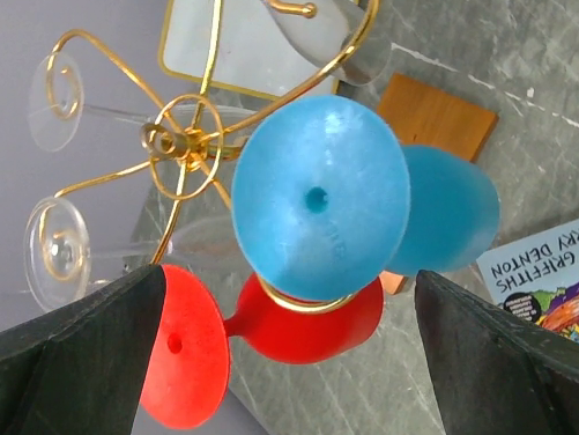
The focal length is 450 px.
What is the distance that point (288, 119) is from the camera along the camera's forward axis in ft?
0.559

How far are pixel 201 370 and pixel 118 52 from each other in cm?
52.6

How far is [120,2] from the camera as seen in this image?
1.853 ft

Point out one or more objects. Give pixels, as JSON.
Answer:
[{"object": "blue glass", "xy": [323, 199]}, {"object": "red glass", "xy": [299, 326]}, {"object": "gold wire rack", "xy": [184, 146]}]

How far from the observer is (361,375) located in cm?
53.1

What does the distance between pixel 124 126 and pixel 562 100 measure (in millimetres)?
555

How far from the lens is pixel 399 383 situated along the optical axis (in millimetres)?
503

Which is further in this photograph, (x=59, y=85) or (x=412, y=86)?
(x=412, y=86)

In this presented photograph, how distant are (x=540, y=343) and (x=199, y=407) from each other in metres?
0.154

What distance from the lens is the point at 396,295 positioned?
1.659ft

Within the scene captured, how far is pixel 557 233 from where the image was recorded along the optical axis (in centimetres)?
39.7

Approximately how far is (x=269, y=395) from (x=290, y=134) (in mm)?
516

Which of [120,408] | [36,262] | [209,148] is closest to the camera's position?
[120,408]

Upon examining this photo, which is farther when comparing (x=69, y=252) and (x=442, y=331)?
(x=69, y=252)

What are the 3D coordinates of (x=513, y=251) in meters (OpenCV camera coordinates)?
(0.208, 0.032, 0.417)

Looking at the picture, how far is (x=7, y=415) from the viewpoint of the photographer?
0.229 feet

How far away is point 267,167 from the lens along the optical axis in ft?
0.578

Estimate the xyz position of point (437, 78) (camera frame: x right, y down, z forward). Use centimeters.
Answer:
(15.8, -14.9, 48.1)
